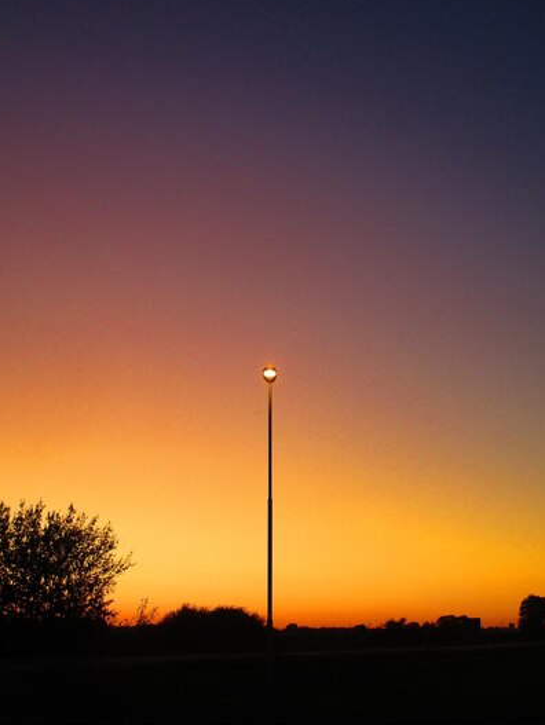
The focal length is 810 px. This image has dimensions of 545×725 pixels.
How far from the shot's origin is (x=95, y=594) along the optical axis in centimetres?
4491

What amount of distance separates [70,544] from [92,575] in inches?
85.6

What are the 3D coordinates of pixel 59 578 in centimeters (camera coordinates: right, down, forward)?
(-1185, 1203, 4495)

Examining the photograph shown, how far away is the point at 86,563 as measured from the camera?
4565 cm

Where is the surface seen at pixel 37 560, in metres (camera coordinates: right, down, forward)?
(-13.18, 11.13, 45.28)

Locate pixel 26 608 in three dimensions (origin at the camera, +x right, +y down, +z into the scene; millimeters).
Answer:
(-13334, 13363, 43796)

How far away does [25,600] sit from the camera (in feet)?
145

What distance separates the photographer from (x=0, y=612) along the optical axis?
4368 centimetres

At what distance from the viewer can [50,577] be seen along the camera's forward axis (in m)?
45.0

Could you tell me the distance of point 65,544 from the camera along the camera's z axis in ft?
150

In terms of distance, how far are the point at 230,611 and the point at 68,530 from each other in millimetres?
18264

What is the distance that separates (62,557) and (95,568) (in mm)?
1952

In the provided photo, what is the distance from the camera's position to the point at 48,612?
43667 millimetres

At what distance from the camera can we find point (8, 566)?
45.2 meters

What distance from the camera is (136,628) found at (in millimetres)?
46665
